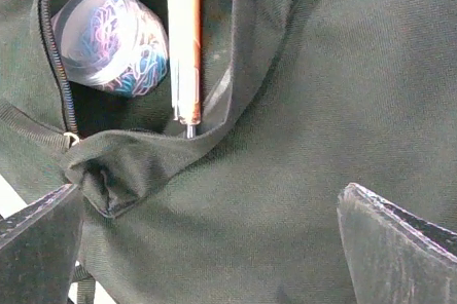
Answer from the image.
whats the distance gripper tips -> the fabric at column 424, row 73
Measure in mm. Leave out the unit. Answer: 126
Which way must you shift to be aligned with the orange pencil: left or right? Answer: left
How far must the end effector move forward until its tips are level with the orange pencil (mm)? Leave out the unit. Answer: 114
